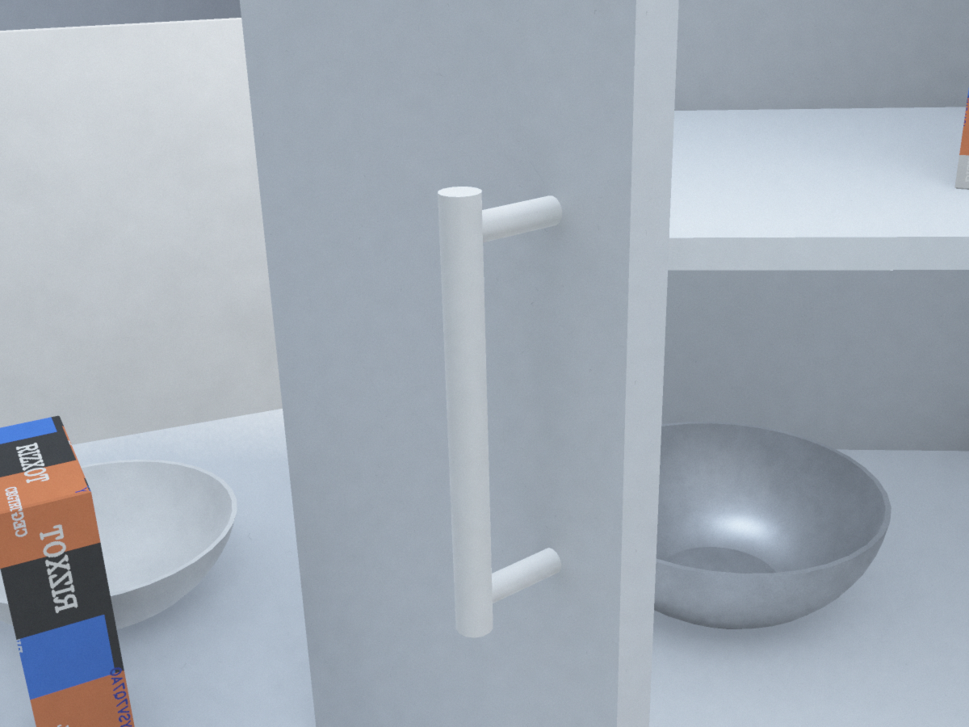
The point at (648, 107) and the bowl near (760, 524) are 46.6 cm apart.
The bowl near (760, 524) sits 67.3 cm from the camera.
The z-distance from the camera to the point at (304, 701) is 57.1 cm.
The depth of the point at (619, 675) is 31.6 cm.
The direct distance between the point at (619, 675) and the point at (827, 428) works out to 51.7 cm.
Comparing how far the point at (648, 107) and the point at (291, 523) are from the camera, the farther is the point at (291, 523).
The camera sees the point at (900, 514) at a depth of 70.6 cm.
